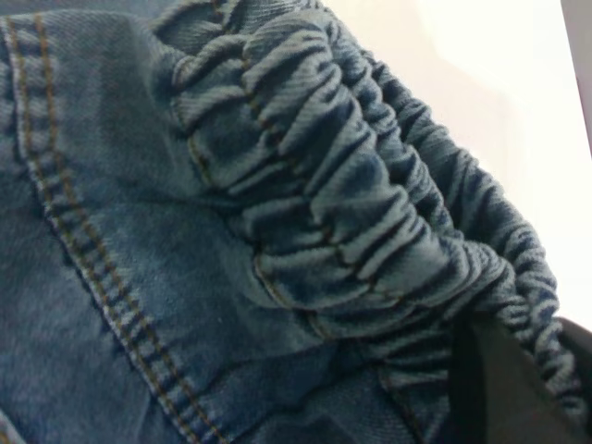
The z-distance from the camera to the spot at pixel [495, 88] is 0.424 m.
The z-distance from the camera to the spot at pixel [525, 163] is 0.439 m.
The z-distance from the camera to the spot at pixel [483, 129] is 0.403 m.
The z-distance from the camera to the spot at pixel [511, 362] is 0.101 m.
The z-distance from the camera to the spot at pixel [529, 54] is 0.476 m.
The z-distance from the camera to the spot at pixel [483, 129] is 0.403 m.
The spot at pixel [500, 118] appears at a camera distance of 0.423 m.
